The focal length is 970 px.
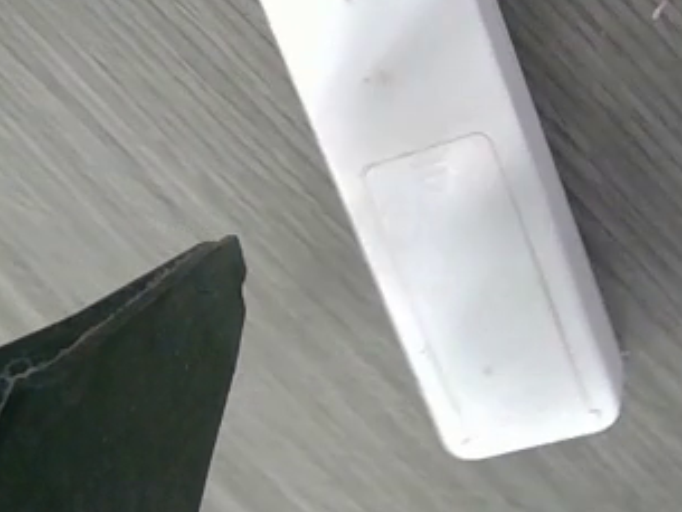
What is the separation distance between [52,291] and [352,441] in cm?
7.3

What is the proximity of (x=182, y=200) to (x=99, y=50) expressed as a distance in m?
0.03

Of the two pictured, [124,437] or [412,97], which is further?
[412,97]

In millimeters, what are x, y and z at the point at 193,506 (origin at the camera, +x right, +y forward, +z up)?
(-19, 136, -33)

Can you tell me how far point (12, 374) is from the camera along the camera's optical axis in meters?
0.10

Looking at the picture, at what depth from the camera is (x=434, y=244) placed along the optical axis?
171 millimetres

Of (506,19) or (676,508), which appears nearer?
(506,19)

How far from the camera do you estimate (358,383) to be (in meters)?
0.21

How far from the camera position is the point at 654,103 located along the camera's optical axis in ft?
0.56

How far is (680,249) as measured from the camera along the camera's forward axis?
180mm

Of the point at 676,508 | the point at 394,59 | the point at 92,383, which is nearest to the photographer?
the point at 92,383

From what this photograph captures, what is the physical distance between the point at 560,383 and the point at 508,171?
41 millimetres

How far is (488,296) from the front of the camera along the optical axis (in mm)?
172

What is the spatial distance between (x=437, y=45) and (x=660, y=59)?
0.04 metres

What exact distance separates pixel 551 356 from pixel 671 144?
45 mm

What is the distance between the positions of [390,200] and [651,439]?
0.08m

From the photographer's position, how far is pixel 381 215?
17.1cm

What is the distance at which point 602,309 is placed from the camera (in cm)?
18.0

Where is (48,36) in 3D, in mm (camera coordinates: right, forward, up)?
(-57, 201, 44)

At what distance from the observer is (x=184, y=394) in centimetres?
13.1

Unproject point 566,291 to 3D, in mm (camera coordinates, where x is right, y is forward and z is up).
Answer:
(40, 168, -6)

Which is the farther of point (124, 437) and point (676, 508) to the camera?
point (676, 508)

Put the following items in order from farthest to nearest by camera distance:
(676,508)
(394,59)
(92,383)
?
(676,508) > (394,59) > (92,383)
